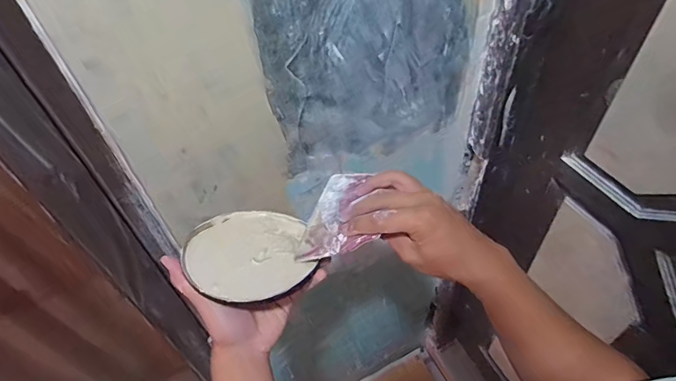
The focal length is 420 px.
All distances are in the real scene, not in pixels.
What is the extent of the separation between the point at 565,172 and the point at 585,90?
0.157 meters

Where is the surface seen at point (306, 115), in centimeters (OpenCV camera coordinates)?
(-4.6, -11.1, 61.9)

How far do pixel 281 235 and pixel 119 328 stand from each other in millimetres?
965

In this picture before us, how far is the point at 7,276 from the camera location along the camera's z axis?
34.22 inches

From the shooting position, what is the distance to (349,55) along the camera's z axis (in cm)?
58.1

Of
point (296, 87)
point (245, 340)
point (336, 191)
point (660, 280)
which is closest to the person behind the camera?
point (245, 340)

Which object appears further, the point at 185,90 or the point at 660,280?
the point at 660,280

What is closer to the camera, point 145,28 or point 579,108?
point 145,28

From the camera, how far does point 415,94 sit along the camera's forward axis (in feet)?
2.258

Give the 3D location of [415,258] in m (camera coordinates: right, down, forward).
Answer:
(0.076, 0.066, 0.410)

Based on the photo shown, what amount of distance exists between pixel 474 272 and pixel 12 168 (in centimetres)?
54.1

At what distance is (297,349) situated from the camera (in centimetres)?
119.8

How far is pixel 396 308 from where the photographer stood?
1.446 m

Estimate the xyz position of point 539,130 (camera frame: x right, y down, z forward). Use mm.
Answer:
(358, -107, 751)

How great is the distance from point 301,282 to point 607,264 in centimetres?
60.9

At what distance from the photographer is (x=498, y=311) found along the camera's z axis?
0.426 meters

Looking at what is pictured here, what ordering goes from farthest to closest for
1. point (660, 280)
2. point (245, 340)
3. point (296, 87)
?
1. point (660, 280)
2. point (296, 87)
3. point (245, 340)

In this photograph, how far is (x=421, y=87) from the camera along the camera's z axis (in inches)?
26.90

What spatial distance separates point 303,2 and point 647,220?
1.945 feet

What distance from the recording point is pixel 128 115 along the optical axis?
1.642 ft

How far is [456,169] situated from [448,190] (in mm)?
55

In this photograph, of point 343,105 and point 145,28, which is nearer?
point 145,28

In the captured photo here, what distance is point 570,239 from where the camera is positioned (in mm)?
810
